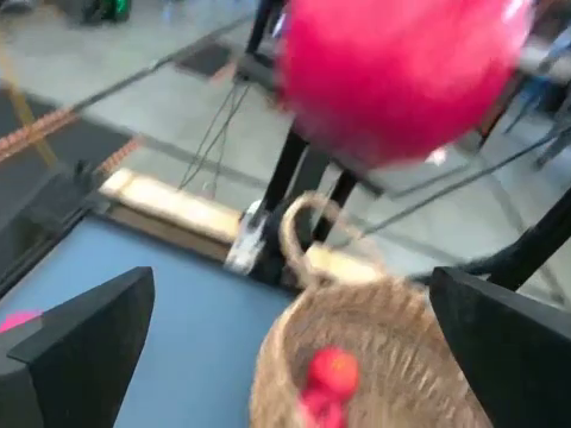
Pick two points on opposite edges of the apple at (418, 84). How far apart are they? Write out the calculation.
True span ≈ 6.9 cm
Edges: (281, 84), (504, 84)
Span in the image = 504 - 281 = 223 px
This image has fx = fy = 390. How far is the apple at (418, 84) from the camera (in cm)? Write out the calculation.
Distance from the camera = focal length · true span / span in the image = 390 · 6.9 / 223 = 12.1 cm
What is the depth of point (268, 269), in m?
0.730
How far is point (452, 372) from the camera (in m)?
0.567
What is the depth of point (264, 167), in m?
2.859
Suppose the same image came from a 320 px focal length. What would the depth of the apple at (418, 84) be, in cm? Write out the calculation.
Distance from the camera = focal length · true span / span in the image = 320 · 6.9 / 223 = 9.9 cm
